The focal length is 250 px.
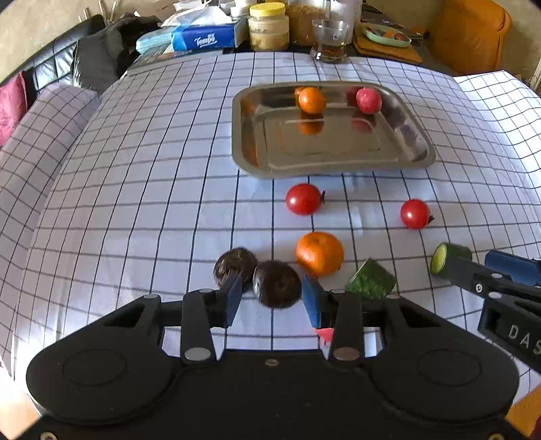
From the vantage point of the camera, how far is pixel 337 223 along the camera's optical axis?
0.260 metres

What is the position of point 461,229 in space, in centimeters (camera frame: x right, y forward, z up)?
(23.2, 25.0, -1.1)

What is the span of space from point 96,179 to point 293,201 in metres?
0.296

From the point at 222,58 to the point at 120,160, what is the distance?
12.31 inches

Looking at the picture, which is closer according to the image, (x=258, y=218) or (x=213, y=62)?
(x=258, y=218)

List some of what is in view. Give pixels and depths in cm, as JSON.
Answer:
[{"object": "cucumber chunks", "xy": [371, 280], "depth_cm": 19.7}, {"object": "dark brown round fruit", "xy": [276, 283], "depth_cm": 20.4}, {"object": "larger mandarin", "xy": [320, 253], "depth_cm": 21.0}, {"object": "checked tabletop", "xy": [135, 169], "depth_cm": 31.2}, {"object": "pinkish-red round fruit", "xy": [369, 101], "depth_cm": 32.3}, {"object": "steel tray", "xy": [416, 135], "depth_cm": 29.3}]

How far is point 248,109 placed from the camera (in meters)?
0.334

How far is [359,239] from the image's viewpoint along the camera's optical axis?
0.822 ft

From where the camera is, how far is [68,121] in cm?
37.2

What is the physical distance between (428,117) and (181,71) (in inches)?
19.71

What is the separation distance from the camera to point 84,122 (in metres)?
0.411

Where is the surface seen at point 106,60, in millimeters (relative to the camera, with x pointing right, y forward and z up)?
(-538, 552, 519)

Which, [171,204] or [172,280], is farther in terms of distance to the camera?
[171,204]

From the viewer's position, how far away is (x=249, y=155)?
0.284m

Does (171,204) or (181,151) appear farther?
(181,151)

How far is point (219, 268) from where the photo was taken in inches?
8.46

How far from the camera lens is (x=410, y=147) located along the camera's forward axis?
0.303m

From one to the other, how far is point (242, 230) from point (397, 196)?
185 millimetres
